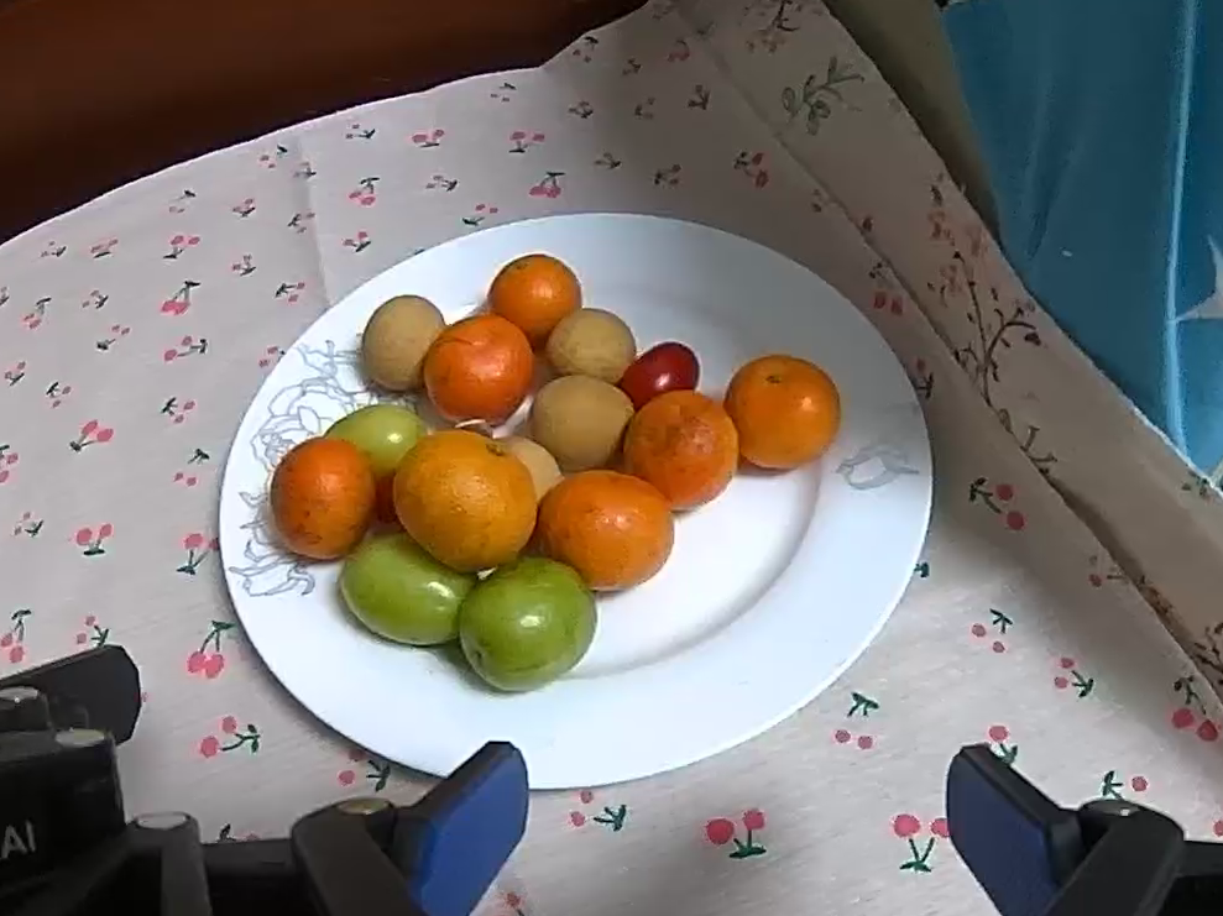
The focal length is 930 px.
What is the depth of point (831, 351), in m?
0.280
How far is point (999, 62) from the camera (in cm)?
19.3
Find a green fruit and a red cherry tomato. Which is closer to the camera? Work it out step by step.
Green fruit: at (531, 613), depth ≈ 20.3 cm
Red cherry tomato: at (668, 368), depth ≈ 26.1 cm
Compare the depths: 20.3 < 26.1
Closer: green fruit
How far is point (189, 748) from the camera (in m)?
0.211
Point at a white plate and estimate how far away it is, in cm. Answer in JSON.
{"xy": [784, 575], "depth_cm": 23.8}
